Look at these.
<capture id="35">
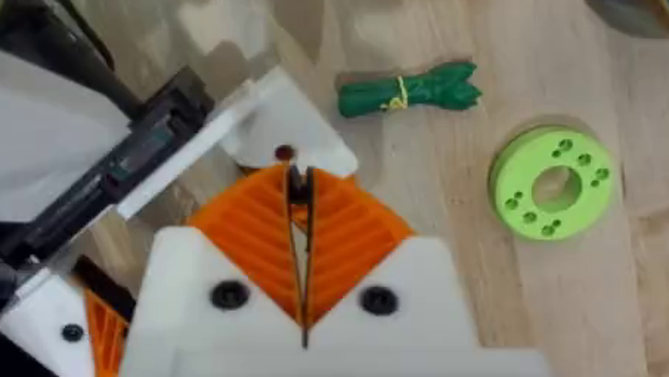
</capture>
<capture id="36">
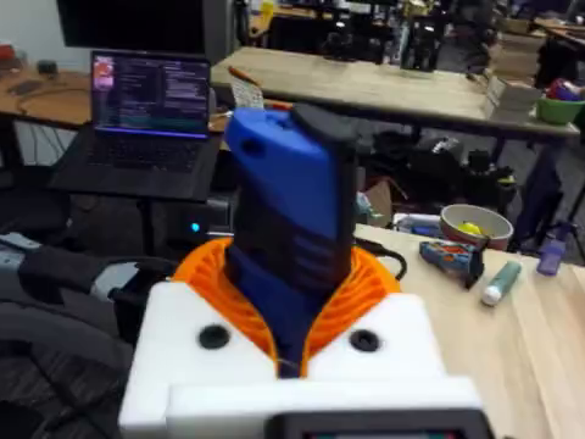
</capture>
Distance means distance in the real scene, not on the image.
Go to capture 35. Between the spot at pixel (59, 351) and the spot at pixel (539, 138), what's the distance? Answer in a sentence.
My estimate is 0.335 meters.
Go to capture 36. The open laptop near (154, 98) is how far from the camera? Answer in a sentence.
The camera is 1.132 meters from the open laptop near (154, 98).
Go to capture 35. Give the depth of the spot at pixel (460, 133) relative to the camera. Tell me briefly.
Roughly 0.416 meters.
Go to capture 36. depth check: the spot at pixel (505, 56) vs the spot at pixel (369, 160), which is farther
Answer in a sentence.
The spot at pixel (369, 160) is further.
